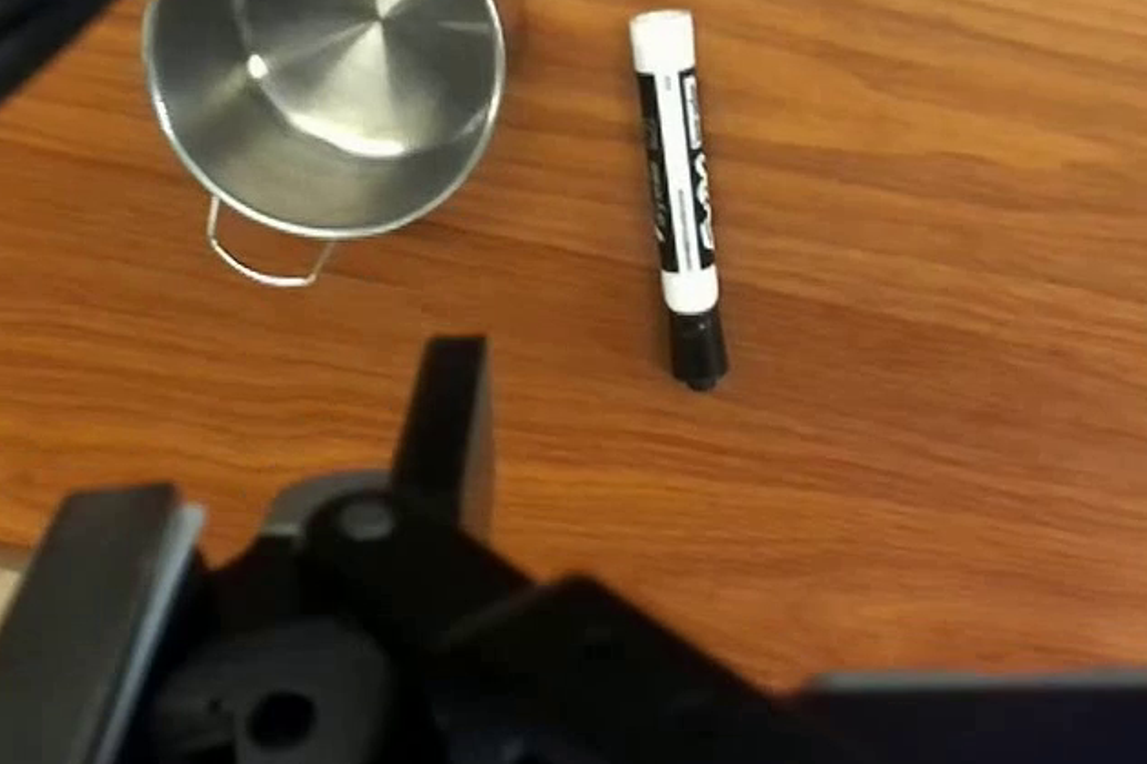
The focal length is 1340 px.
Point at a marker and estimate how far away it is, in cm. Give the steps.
Pixel: (662, 26)
Edges: (659, 11), (700, 389)
Size in the image = sqrt((700 - 659)^2 + (389 - 11)^2) = 380 px
Physical size: about 12.4 cm
Distance = focal length * physical size / size in the image = 1340 * 12.4 / 380 = 43.7 cm
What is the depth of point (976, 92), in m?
0.42
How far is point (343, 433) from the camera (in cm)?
46.8
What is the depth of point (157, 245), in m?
0.45
